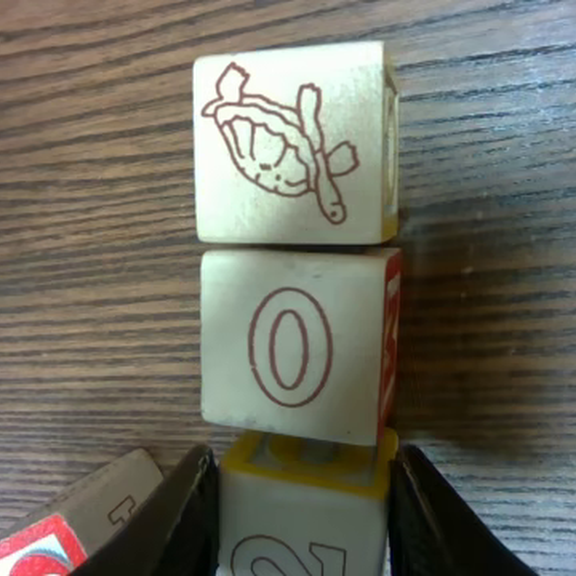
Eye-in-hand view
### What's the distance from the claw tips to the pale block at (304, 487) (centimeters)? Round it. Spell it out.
one centimetre

